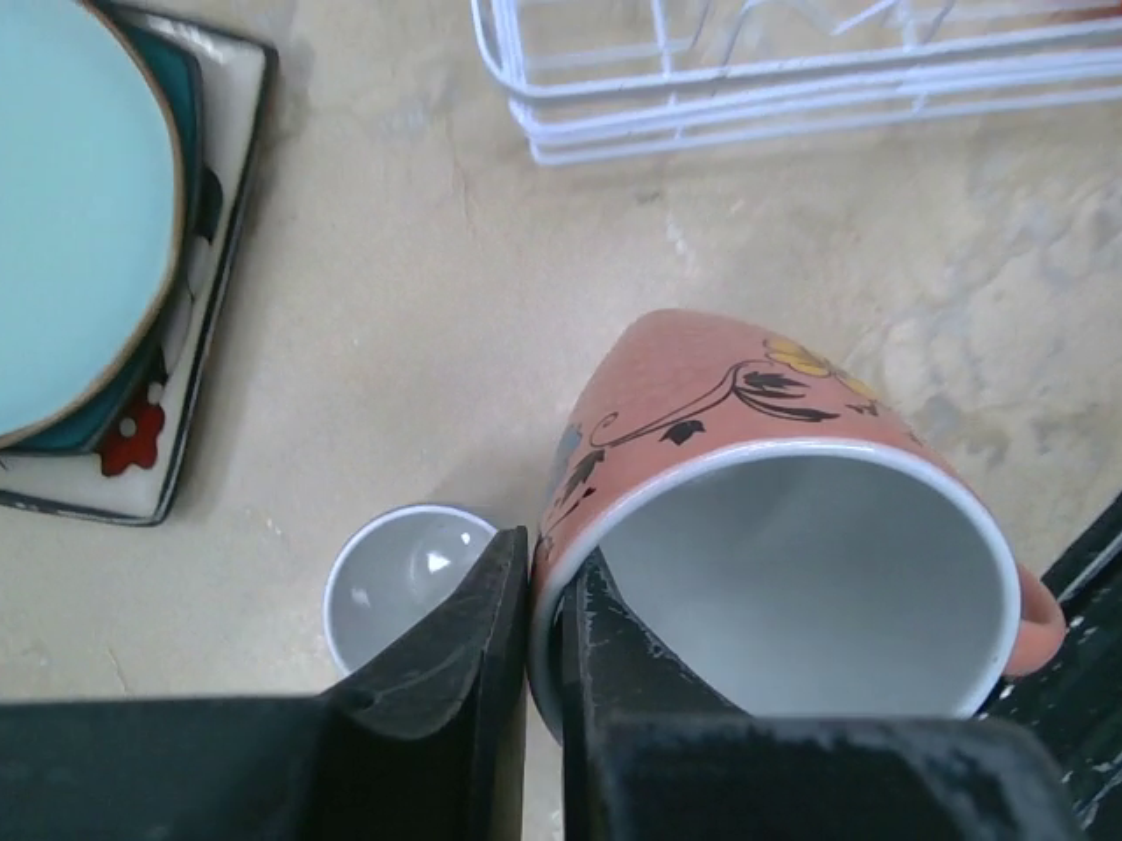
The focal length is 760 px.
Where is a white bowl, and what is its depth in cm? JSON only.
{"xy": [407, 556], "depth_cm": 27.3}
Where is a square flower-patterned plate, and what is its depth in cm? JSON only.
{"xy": [113, 486], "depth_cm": 30.8}
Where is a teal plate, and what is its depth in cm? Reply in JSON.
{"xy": [9, 162], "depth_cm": 29.5}
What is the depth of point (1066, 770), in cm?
34.4
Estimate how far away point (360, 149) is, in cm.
34.0
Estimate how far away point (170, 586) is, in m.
0.326
